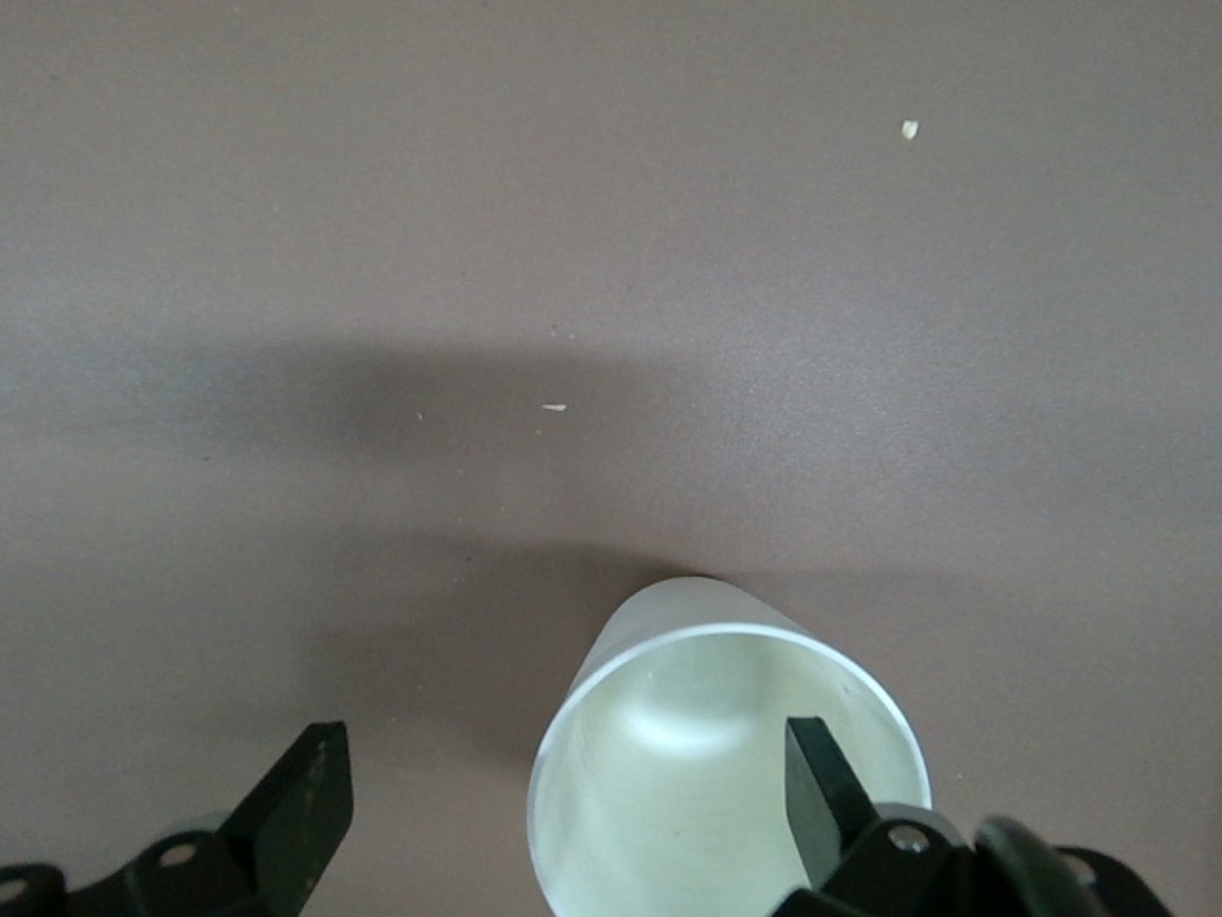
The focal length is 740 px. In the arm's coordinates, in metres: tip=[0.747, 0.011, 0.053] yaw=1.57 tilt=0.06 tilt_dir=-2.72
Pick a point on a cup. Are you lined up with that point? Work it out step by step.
Cup: pixel (655, 801)
Where the gripper would land: (567, 730)
Gap right in the picture ≈ 0.021 m
Gap up in the picture ≈ -0.031 m
Picture right, in the arm's axes = (cos(yaw), sin(yaw)) = (cos(1.57), sin(1.57)) = (0.001, 1.000)
Picture up, in the arm's axes = (-sin(yaw), cos(yaw)) = (-1.000, 0.001)
Move = gap right × picture right + gap up × picture up = 0.021 × (0.001, 1.000) + (-0.031) × (-1.000, 0.001) = (0.031, 0.021) m
Target = tip + move = (0.747, 0.011) + (0.031, 0.021) = (0.778, 0.032) m
Distance to move = √(0.031² + 0.021²) = 0.037 m
Lined up (within 0.02 m)? 0.037 ≥ 0.02, so no
